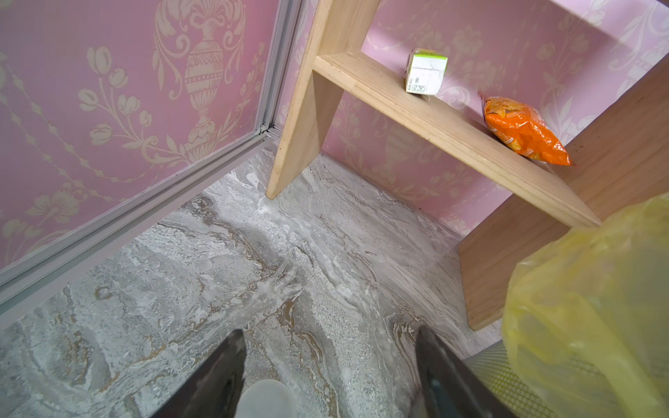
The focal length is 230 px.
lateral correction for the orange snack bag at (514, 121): right
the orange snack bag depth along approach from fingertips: 274 mm
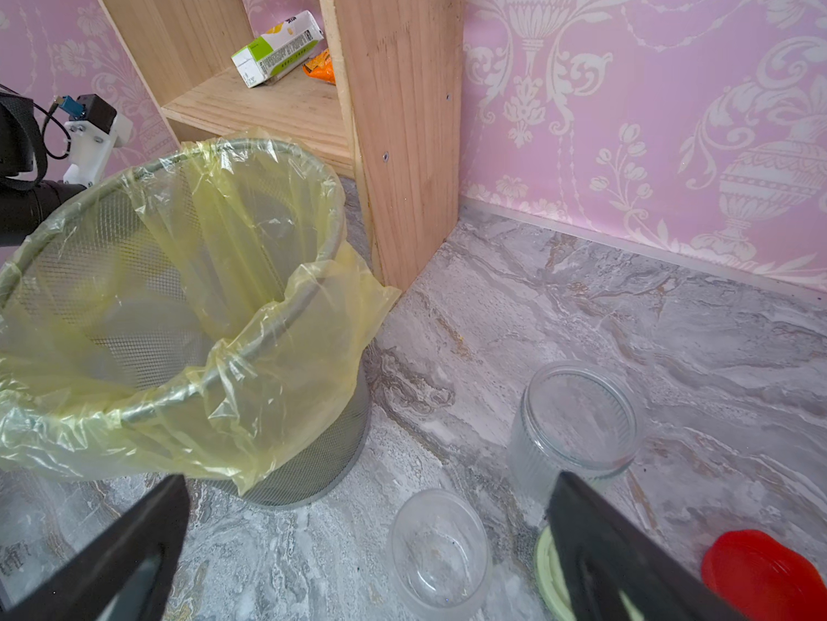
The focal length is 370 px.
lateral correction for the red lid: right
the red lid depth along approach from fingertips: 103 mm
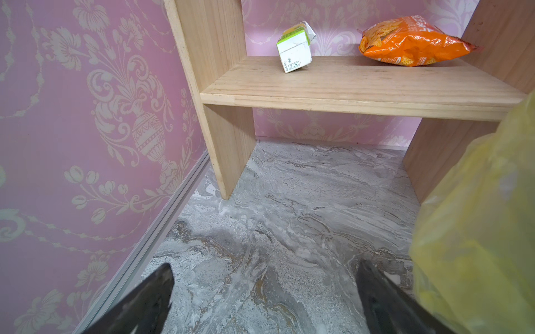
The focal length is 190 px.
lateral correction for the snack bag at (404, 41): right
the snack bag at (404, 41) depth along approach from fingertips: 242 mm
